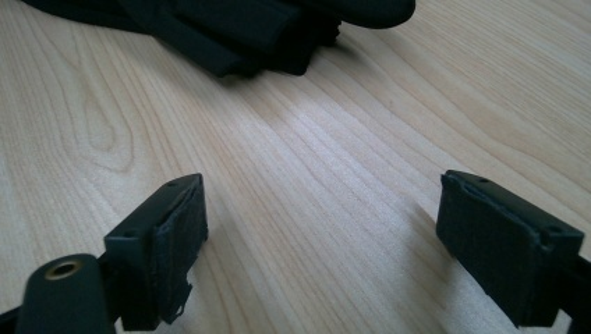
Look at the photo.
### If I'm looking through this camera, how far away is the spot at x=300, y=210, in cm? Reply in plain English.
From the lens, the spot at x=300, y=210 is about 11 centimeters away.

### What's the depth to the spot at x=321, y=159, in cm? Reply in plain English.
Relative to the camera, the spot at x=321, y=159 sits at a depth of 12 centimeters.

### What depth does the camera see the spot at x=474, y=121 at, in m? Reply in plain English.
In camera coordinates, the spot at x=474, y=121 has a depth of 0.13 meters.

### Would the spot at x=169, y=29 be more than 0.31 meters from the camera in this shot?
no

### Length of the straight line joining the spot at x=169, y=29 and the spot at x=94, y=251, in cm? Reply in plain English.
As the crow flies, the spot at x=169, y=29 to the spot at x=94, y=251 is 10 centimeters.

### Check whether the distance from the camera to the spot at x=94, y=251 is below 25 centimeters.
yes

